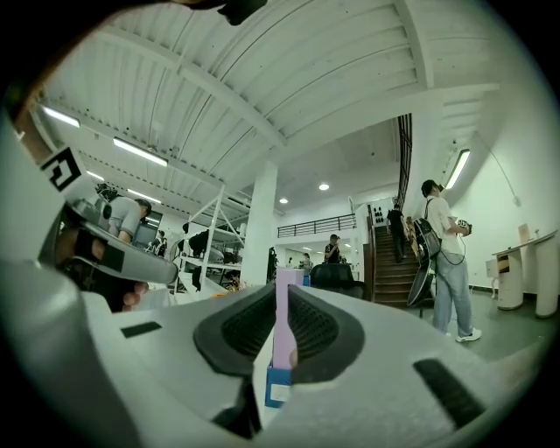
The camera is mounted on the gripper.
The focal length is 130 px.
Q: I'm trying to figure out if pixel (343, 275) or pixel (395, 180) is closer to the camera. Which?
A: pixel (343, 275)
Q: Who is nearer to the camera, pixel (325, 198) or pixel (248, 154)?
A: pixel (248, 154)
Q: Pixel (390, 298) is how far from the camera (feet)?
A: about 6.1 feet
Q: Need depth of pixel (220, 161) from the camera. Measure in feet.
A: about 7.8 feet
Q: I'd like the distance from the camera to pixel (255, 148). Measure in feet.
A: about 6.8 feet
